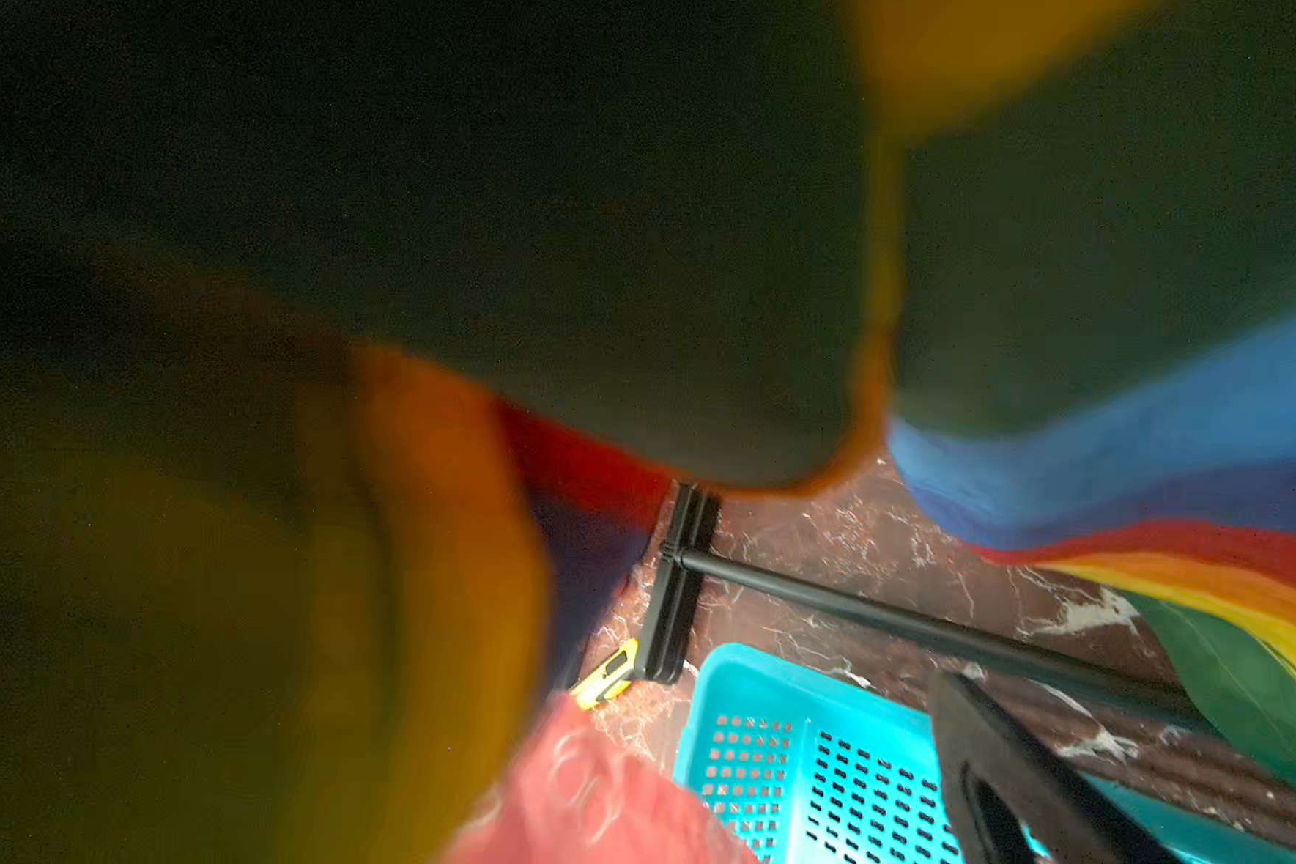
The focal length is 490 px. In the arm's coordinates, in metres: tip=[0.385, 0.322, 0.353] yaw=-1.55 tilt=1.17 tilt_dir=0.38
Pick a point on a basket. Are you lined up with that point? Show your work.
Basket: at (808, 761)
Where the gripper would land if lowered straight down: (1025, 747)
Offset right in the image ≈ -0.152 m
Offset up in the image ≈ -0.008 m
Image right, in the arm's axes = (cos(yaw), sin(yaw)) = (cos(-1.55), sin(-1.55)) = (0.021, -1.000)
Image up, in the arm's axes = (-sin(yaw), cos(yaw)) = (1.000, 0.021)
Move = offset right × image right + offset up × image up = -0.152 × (0.021, -1.000) + (-0.008) × (1.000, 0.021) = (-0.011, 0.152) m
Target = tip + move = (0.385, 0.322) + (-0.011, 0.152) = (0.374, 0.474) m
Length of the move = √((-0.011)² + 0.152²) = 0.152 m
Lined up (within 0.02 m)? 0.152 ≥ 0.02, so no
